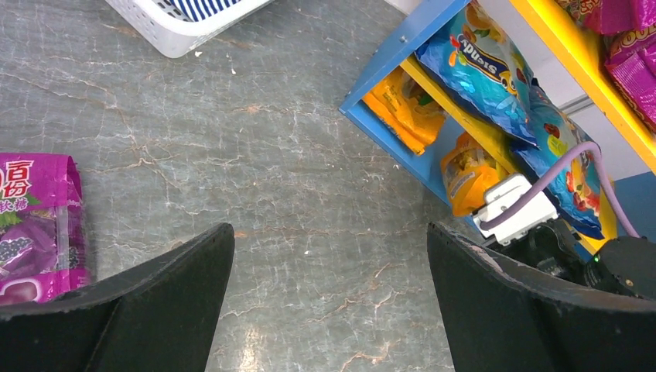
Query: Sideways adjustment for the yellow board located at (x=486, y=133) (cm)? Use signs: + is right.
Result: +21.1
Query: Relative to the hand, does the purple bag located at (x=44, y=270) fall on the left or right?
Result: left
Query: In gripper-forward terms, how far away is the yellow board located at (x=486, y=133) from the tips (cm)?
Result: 25.9
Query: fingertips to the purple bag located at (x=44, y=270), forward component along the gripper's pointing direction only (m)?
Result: 0.027
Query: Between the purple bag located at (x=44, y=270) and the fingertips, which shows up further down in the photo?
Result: the purple bag located at (x=44, y=270)
